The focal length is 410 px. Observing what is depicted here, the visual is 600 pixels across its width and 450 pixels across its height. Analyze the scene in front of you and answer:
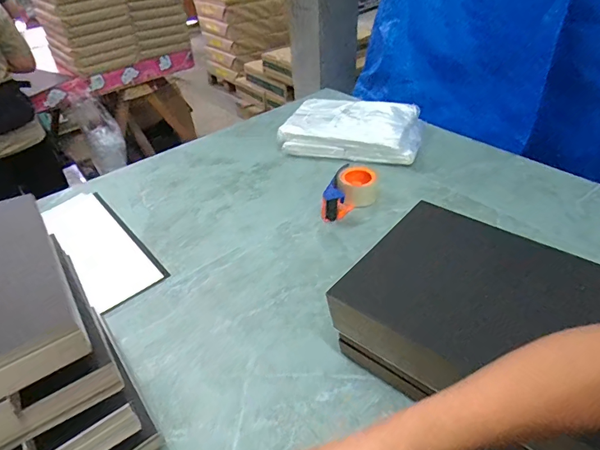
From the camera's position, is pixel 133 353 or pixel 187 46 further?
pixel 187 46

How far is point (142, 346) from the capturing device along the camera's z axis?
2.113ft

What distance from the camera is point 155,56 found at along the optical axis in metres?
1.97

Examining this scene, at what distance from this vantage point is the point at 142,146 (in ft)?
7.58

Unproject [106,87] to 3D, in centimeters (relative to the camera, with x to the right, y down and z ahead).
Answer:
(-86.9, -62.0, 185.8)

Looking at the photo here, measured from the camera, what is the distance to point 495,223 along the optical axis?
33.16 inches

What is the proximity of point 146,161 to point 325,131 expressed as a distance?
51.2cm

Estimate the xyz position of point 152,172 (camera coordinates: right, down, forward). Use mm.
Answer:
(-393, -140, 1103)

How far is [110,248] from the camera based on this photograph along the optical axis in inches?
33.56

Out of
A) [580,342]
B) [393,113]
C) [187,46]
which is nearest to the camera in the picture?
[580,342]

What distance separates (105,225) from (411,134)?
75.1cm

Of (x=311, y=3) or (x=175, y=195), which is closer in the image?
(x=175, y=195)

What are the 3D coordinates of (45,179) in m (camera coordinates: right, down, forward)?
(-1.022, -0.184, 1.660)

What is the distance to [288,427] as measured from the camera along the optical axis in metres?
0.54

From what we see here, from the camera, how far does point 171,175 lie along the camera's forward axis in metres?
1.06

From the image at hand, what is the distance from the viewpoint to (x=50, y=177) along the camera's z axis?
1.68 metres

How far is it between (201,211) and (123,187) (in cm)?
26.2

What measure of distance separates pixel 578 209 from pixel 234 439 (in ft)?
2.66

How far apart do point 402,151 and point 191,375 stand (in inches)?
26.65

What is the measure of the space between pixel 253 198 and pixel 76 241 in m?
0.40

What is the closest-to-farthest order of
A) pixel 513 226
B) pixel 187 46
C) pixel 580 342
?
pixel 580 342 → pixel 513 226 → pixel 187 46

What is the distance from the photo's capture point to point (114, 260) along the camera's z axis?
2.711 feet

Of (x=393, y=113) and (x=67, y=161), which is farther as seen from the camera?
(x=67, y=161)
